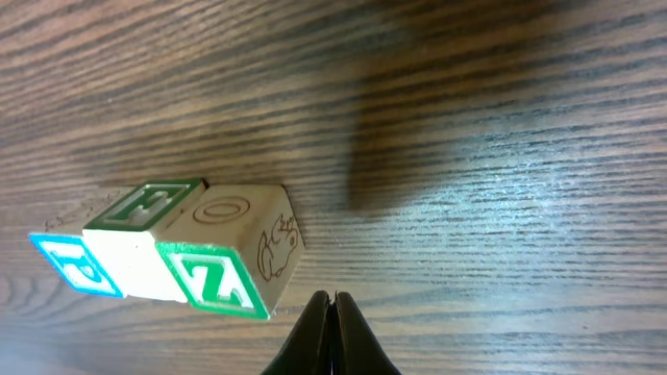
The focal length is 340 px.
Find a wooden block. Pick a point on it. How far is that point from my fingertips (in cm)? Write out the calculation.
Where the fingertips would meet: pixel (329, 310), depth ≈ 9.5 cm
Wooden block: pixel (230, 246), depth ≈ 8.8 cm
Ahead = object depth - fingertip depth = 8.8 - 9.5 = -0.7 cm
Right of the fingertips ≈ -2.6 cm
Down from the fingertips ≈ -1.9 cm
Total distance = √(ahead² + right² + down²) = √((-0.7)² + (-2.6)² + (-1.9)²) = 3.3 cm
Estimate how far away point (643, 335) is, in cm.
10.0
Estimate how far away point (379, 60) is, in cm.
8.0
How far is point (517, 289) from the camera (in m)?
0.104
